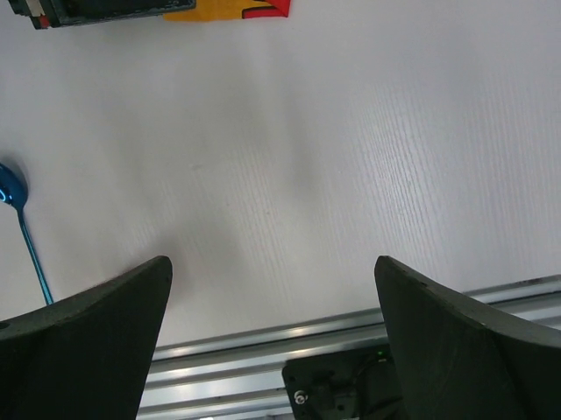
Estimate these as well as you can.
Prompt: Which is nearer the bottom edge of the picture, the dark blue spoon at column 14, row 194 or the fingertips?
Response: The fingertips.

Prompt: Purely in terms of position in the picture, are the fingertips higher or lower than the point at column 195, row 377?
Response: Higher.

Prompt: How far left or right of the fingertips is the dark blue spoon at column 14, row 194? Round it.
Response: 26 centimeters left.

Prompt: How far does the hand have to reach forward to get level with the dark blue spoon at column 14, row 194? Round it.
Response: Approximately 15 centimeters.

